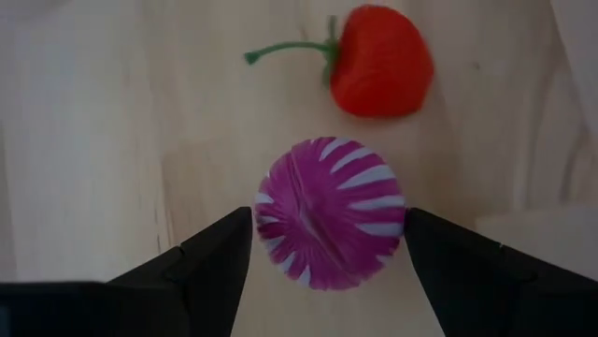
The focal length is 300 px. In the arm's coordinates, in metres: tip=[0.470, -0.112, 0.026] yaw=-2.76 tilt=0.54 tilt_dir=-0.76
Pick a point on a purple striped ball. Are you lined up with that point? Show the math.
Purple striped ball: at (330, 212)
Spot straight below the gripper: (329, 224)
Error right in the image ≈ 0.002 m
Error up in the image ≈ 0.003 m
Image right, in the arm's axes = (cos(yaw), sin(yaw)) = (cos(-2.76), sin(-2.76)) = (-0.928, -0.372)
Image up, in the arm's axes = (-sin(yaw), cos(yaw)) = (0.372, -0.928)
Move = error right · image right + error up · image up = 0.002 · (-0.928, -0.372) + 0.003 · (0.372, -0.928) = (-0.001, -0.004) m
New position = tip + move = (0.470, -0.112) + (-0.001, -0.004) = (0.469, -0.116) m
Length of the move = √((-0.001)² + (-0.004)²) = 0.004 m
Lined up (within 0.02 m)? 0.004 < 0.02, so yes
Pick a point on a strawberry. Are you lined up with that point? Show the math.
Strawberry: at (381, 61)
Spot straight below the gripper: (329, 224)
Error right in the image ≈ 0.021 m
Error up in the image ≈ 0.054 m
Image right, in the arm's axes = (cos(yaw), sin(yaw)) = (cos(-2.76), sin(-2.76)) = (-0.928, -0.372)
Image up, in the arm's axes = (-sin(yaw), cos(yaw)) = (0.372, -0.928)
Move = error right · image right + error up · image up = 0.021 · (-0.928, -0.372) + 0.054 · (0.372, -0.928) = (0.001, -0.058) m
New position = tip + move = (0.470, -0.112) + (0.001, -0.058) = (0.471, -0.170) m
Length of the move = √(0.001² + (-0.058)²) = 0.058 m
Lined up (within 0.02 m)? 0.058 ≥ 0.02, so no
